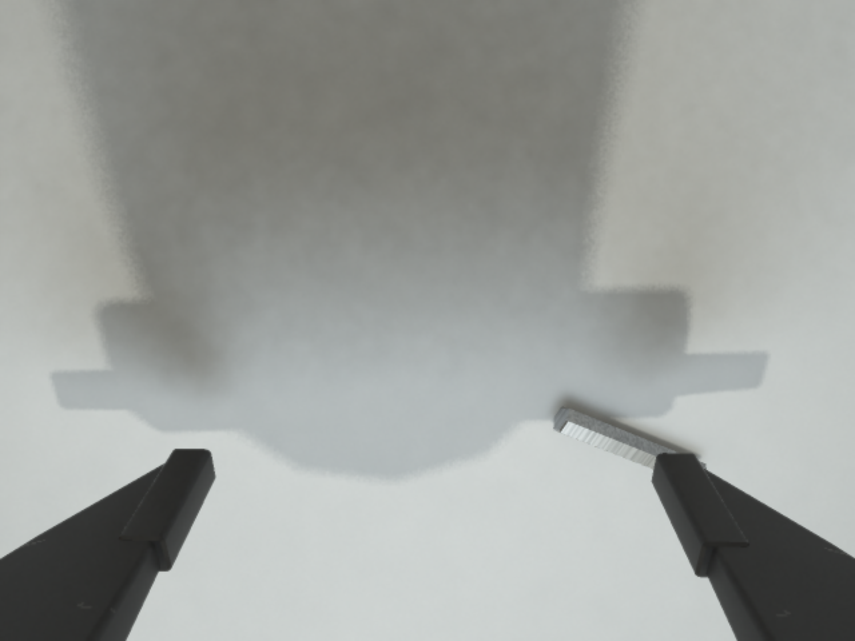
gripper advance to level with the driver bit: 1.8 centimetres
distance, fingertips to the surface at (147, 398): 6.4 centimetres
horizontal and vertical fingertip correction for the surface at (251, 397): 3.9 centimetres left and 0.3 centimetres up
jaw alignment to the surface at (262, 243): 3.3 centimetres left and 3.8 centimetres up
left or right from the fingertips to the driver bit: Right
